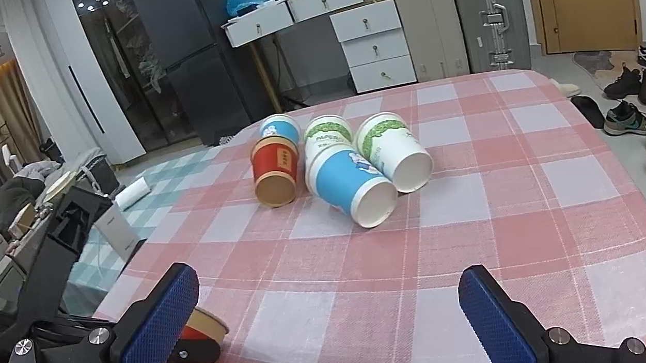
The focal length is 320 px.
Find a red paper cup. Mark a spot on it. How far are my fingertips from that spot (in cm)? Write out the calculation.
Where the fingertips would meet: at (329, 268), depth ≈ 12.9 cm
Red paper cup: at (275, 156), depth ≈ 42.1 cm
Ahead = object depth - fingertip depth = 42.1 - 12.9 = 29.2 cm
Right of the fingertips ≈ -7.0 cm
Down from the fingertips ≈ -6.9 cm
Total distance = √(ahead² + right² + down²) = √(29.2² + (-7.0)² + (-6.9)²) = 30.8 cm
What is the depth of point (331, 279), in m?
0.291
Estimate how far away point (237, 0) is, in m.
1.729
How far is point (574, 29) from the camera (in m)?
1.503
